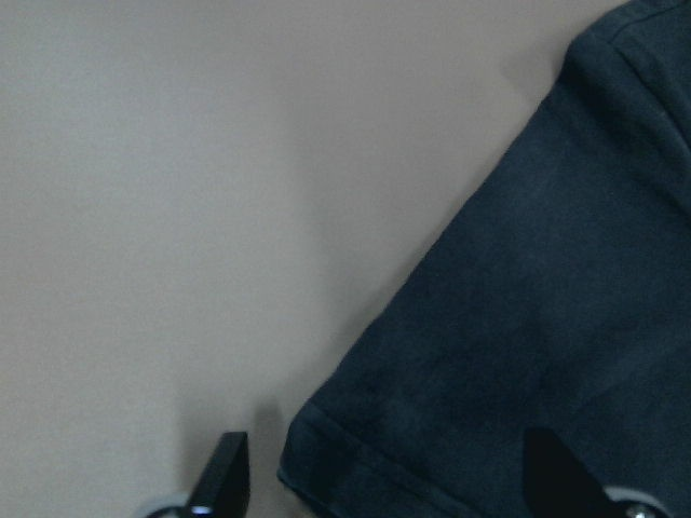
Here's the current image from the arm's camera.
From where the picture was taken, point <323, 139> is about 0.221 meters away.
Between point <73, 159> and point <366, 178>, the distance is 0.119 meters.
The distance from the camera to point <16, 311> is 0.175 meters.
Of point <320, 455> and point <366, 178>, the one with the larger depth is point <366, 178>.
